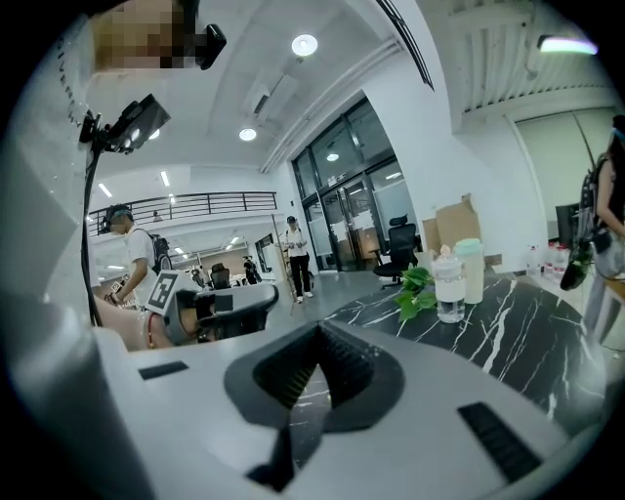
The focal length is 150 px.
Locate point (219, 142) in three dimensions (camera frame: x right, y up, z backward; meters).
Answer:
(-3.465, 3.810, -4.042)

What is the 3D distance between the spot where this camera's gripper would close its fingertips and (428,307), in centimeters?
46.3

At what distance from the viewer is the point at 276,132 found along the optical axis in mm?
4401

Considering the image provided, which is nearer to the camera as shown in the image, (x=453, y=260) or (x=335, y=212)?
(x=453, y=260)

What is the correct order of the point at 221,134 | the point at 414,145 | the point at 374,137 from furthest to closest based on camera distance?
1. the point at 221,134
2. the point at 374,137
3. the point at 414,145

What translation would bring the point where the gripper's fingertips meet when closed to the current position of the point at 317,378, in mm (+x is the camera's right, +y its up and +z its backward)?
(11, -241, -165)

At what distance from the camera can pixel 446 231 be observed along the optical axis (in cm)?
209.2

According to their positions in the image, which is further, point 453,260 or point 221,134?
point 221,134

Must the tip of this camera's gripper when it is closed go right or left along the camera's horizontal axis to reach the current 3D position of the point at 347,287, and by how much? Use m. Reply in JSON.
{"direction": "right", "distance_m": 0.685}

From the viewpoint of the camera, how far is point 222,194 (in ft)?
14.974

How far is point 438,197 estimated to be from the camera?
2149mm

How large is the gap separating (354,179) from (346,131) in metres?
1.547

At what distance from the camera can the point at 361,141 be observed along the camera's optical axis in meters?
3.339

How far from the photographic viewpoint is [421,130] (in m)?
2.013

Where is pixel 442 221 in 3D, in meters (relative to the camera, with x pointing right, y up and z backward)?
(2.240, 0.485, -2.126)

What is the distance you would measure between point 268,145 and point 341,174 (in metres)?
3.370

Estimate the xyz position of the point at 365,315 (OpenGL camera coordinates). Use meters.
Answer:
(0.180, -0.246, -0.498)

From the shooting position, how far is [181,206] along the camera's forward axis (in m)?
3.713

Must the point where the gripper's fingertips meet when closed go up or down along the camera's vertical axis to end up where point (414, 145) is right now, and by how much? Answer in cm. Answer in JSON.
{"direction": "up", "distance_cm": 204.5}

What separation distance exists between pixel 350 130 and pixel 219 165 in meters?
4.780

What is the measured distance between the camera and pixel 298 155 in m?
5.031

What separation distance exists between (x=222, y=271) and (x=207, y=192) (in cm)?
308.4

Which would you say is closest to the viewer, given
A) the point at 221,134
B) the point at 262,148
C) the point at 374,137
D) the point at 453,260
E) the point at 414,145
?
the point at 453,260

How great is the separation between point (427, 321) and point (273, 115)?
18.759 feet

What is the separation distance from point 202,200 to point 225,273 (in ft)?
9.516

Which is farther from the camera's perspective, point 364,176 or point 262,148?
point 262,148

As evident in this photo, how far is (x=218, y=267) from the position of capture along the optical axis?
328.1cm
